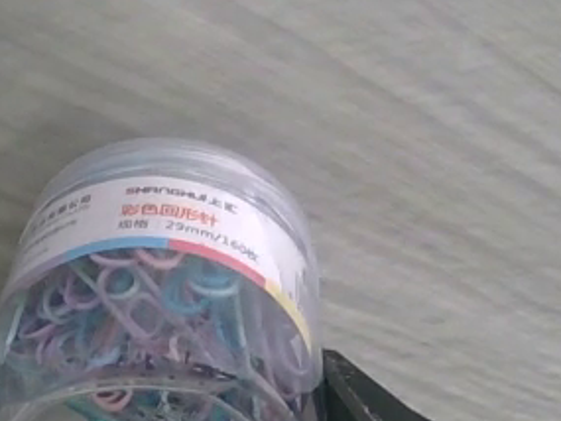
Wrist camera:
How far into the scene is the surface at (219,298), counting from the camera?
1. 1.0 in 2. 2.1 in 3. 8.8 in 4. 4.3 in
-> 4
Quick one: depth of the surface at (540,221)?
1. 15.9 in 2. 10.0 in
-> 2
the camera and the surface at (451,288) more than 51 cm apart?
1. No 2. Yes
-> 1
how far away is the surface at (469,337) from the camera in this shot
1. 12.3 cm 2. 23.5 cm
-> 2
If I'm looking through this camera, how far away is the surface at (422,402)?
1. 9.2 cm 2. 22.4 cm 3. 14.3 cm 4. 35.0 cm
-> 2
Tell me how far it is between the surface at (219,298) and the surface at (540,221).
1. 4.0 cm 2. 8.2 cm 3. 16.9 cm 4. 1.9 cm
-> 3
